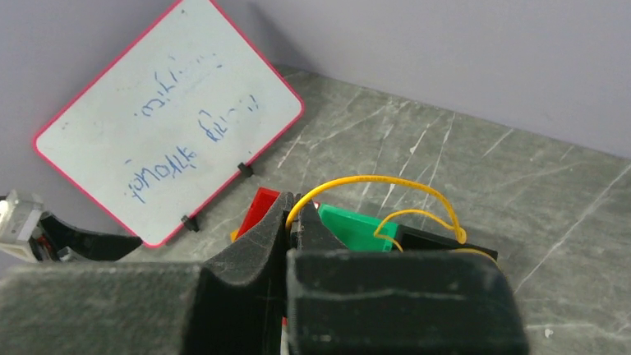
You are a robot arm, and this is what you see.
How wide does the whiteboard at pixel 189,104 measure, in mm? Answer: 296 millimetres
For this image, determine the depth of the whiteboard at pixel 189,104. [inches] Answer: 25.9 inches
